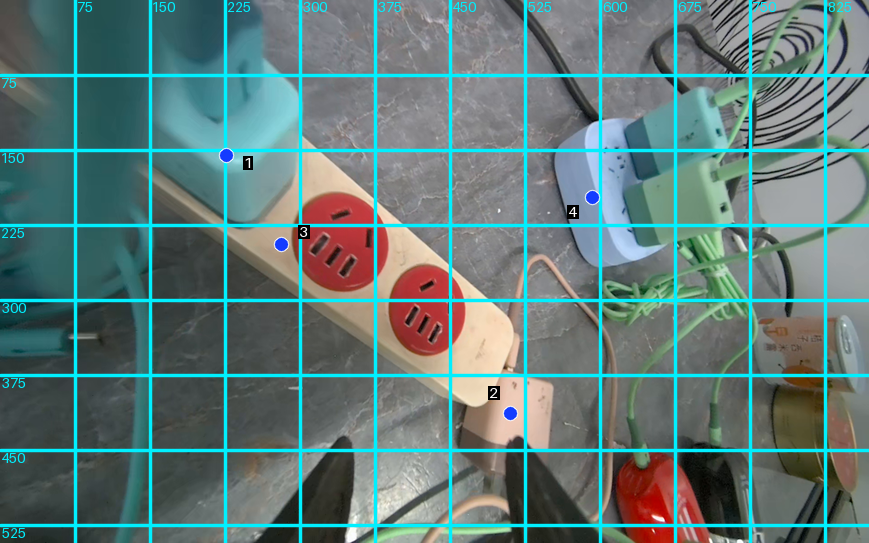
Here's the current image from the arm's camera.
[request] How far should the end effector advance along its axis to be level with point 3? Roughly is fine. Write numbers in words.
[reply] forty millimetres
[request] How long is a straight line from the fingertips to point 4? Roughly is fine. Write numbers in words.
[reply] one hundred eighty-six millimetres
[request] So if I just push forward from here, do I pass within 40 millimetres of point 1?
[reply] no
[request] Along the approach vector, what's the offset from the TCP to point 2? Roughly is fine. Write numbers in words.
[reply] forty-one millimetres
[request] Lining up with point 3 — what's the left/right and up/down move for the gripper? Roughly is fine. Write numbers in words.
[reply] left: fifty-four millimetres and up: forty-eight millimetres
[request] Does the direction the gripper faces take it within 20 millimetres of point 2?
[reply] no
